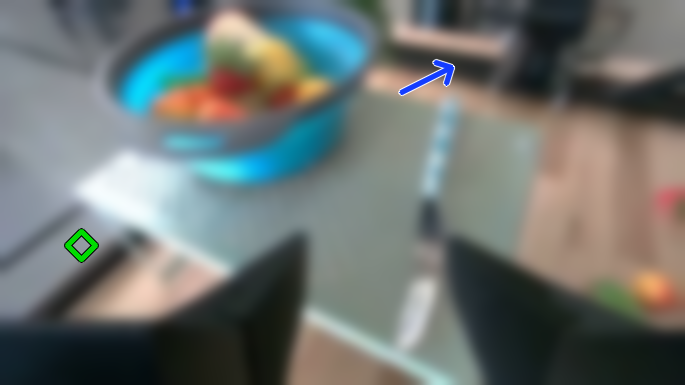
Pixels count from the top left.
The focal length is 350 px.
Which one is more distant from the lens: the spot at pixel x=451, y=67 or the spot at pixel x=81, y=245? Farther: the spot at pixel x=81, y=245
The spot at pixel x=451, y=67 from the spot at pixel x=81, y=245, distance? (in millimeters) About 1675 millimeters.
